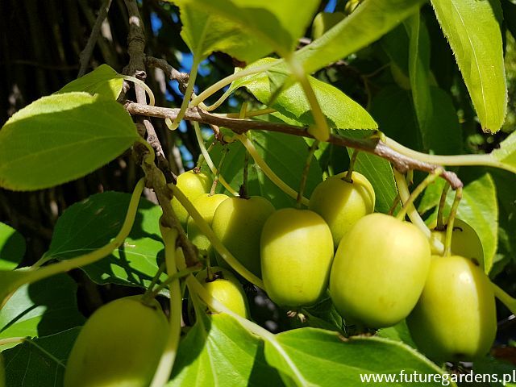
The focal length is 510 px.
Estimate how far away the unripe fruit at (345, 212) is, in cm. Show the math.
Opposite edges: (324, 220), (367, 179)
Real size ≈ 1.8 cm
Apparent size = √((367 - 324)² + (220 - 179)²) = 59 px
Distance = focal length × real size / apparent size = 510 × 1.8 / 59 = 15.6 cm
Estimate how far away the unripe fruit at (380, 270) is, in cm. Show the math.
Opposite edges: (398, 217), (362, 324)
Real size ≈ 2.7 cm
Apparent size = √((398 - 362)² + (324 - 217)²) = 113 px
Distance = focal length × real size / apparent size = 510 × 2.7 / 113 = 12.2 cm
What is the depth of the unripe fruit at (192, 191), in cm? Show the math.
Opposite edges: (210, 177), (178, 220)
Real size ≈ 2.2 cm
Apparent size = √((210 - 178)² + (220 - 177)²) = 54 px
Distance = focal length × real size / apparent size = 510 × 2.2 / 54 = 20.8 cm
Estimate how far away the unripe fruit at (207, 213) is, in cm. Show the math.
Opposite edges: (220, 193), (200, 252)
Real size ≈ 2.2 cm
Apparent size = √((220 - 200)² + (252 - 193)²) = 62 px
Distance = focal length × real size / apparent size = 510 × 2.2 / 62 = 18.1 cm
